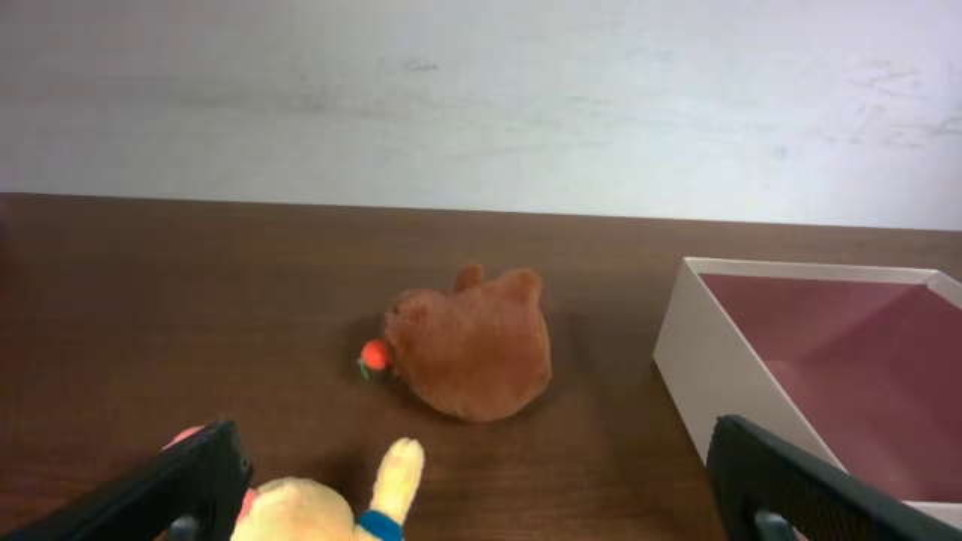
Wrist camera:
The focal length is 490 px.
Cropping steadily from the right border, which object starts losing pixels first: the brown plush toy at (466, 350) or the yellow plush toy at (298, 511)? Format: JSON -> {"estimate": "the brown plush toy"}
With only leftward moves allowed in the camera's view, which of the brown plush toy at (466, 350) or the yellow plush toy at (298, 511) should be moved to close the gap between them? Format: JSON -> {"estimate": "the brown plush toy"}
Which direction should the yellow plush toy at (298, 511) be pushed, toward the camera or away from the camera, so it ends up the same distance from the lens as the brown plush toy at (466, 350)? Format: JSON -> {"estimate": "away from the camera"}
